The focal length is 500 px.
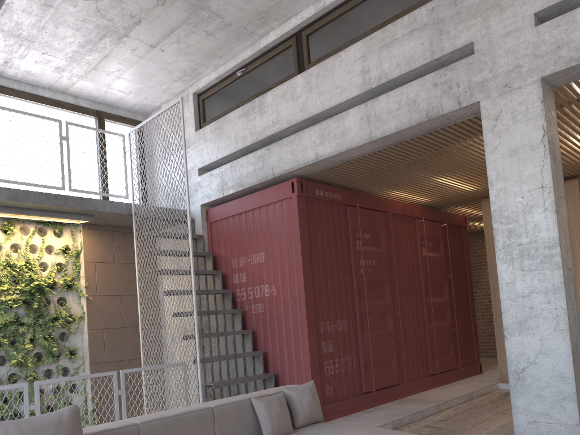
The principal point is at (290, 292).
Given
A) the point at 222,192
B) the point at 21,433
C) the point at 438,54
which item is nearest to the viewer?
the point at 21,433

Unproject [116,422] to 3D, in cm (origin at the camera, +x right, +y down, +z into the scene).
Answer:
(-119, 89, 339)

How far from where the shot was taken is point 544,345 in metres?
4.16

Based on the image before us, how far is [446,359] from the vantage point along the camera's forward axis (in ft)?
28.2

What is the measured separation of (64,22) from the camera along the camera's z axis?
19.3 ft

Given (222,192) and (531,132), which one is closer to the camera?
(531,132)

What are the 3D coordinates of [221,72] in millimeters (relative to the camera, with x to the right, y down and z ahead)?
(-987, -3149, 7125)

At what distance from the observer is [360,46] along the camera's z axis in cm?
543

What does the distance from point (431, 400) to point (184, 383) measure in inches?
140

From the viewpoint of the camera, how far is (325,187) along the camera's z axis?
6690 mm

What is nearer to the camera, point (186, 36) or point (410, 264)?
point (186, 36)

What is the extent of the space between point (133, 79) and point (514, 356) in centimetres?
638

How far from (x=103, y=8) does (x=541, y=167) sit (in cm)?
501

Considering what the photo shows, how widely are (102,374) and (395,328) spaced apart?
14.2ft

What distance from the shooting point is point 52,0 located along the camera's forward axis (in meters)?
5.49

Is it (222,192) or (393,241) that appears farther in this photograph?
(393,241)

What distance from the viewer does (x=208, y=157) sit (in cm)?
737

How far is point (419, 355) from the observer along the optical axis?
26.4ft

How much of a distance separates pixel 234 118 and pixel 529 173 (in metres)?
4.15

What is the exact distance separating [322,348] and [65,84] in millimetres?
5383

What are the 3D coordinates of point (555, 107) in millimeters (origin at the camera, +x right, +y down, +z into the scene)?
(2337, -1624, 4375)

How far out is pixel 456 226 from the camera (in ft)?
31.2

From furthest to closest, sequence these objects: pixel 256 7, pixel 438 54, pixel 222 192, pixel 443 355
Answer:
pixel 443 355 → pixel 222 192 → pixel 256 7 → pixel 438 54
